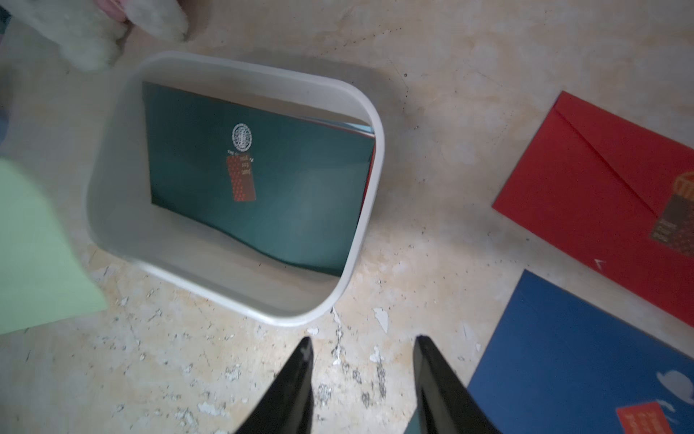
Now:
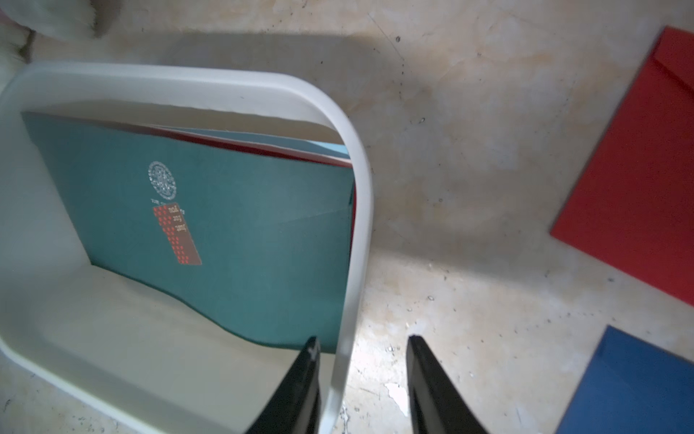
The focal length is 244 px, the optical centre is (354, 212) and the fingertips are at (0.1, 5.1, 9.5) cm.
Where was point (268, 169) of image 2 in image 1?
[323, 134]
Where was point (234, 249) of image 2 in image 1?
[282, 190]
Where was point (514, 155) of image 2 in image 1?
[473, 155]
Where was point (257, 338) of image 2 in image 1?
[285, 258]
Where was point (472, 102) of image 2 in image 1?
[449, 120]
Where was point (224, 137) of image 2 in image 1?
[290, 114]
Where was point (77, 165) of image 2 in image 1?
[174, 122]
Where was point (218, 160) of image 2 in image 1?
[290, 125]
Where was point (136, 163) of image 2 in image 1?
[224, 124]
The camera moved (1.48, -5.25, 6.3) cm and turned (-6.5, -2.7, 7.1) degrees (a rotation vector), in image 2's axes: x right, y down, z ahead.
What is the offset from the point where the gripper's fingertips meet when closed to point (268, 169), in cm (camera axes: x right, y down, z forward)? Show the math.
Match in image 1: (323, 134)
Lens distortion: small, but non-square pixels can throw off triangulation
Estimated depth ≈ 11.8 cm
Right of the camera = (x - centre x) × depth / focal length = (268 - 354) × 11.8 / 244 = -4.2 cm
Down from the camera = (y - centre y) × depth / focal length = (169 - 212) × 11.8 / 244 = -2.1 cm
Offset = (right, down, depth) - fingertips = (-4.2, -2.1, 11.8) - (0.1, 5.1, 9.5) = (-4.3, -7.2, 2.3) cm
Between the fingers? no
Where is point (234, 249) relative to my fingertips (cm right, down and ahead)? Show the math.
Match in image 1: (282, 190)
Lens distortion: small
With the camera's turn undone = (282, 190) rotated by (6.5, 2.7, -7.1) degrees = (289, 171)
Shift in y = 171 - 249 = -78 px
Pixels from centre = 171 - 212 = -41 px
Depth = (focal length × move down - pixels from centre × move ahead) / shift = (244 × (-5.25) - (-41) × 6.3) / (-78) = (-1281 - (-258.3)) / (-78) = -1022.7 / (-78) = 13.1 cm
Right of the camera = (x - centre x) × depth / focal length = (234 - 354) × 13.1 / 244 = -6.4 cm
Down from the camera = (y - centre y) × depth / focal length = (249 - 212) × 13.1 / 244 = 2.0 cm
Offset = (right, down, depth) - fingertips = (-6.4, 2.0, 13.1) - (0.1, 5.1, 9.5) = (-6.5, -3.1, 3.6) cm
Between the fingers? no
